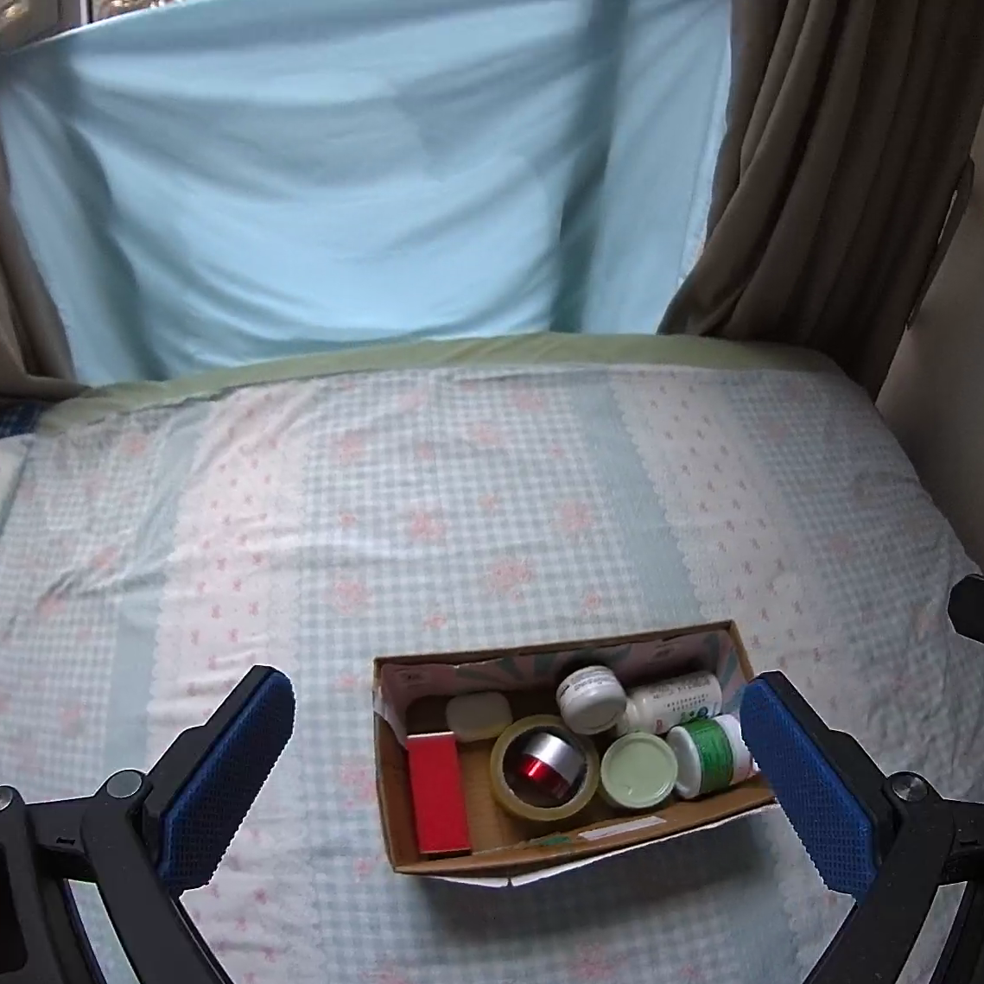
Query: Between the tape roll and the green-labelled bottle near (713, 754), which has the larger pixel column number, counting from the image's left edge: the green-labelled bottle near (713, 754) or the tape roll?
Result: The green-labelled bottle
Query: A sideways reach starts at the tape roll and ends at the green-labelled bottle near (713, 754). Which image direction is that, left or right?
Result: Right
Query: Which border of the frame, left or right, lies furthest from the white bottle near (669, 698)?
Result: Left
